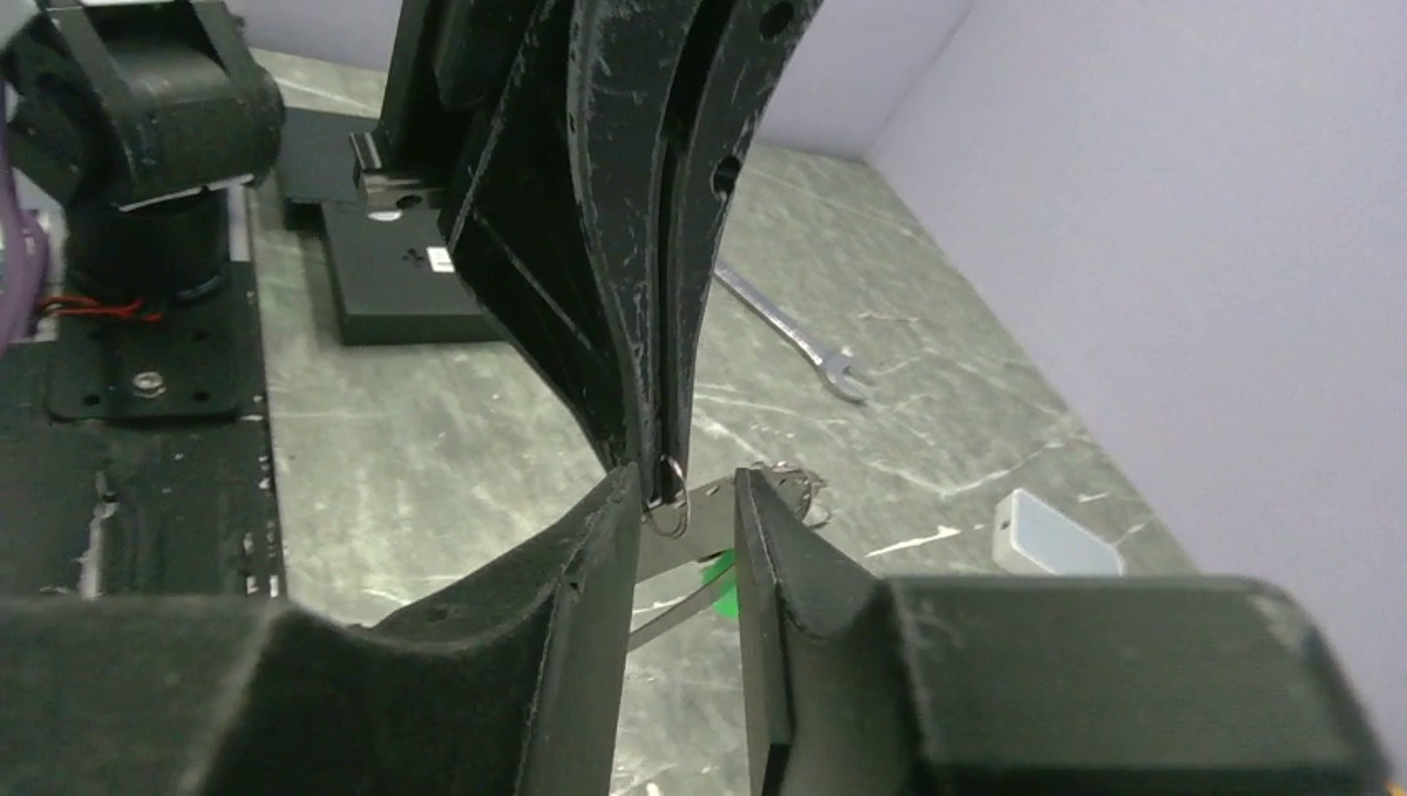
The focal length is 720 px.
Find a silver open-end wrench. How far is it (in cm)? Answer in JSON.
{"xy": [837, 368], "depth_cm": 59.7}
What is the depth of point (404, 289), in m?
0.424
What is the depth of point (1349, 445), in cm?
56.3
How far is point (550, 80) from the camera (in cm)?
13.4
